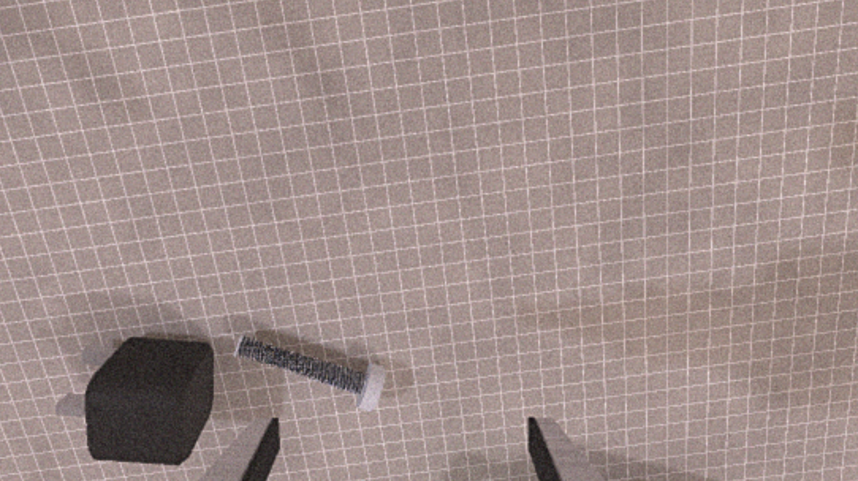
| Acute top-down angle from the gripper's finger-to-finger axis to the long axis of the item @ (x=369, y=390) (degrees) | 22 |
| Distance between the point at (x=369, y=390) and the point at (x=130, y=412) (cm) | 8.9 |
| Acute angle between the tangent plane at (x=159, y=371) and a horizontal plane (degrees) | 87 |
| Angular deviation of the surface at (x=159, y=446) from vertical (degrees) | 90 |
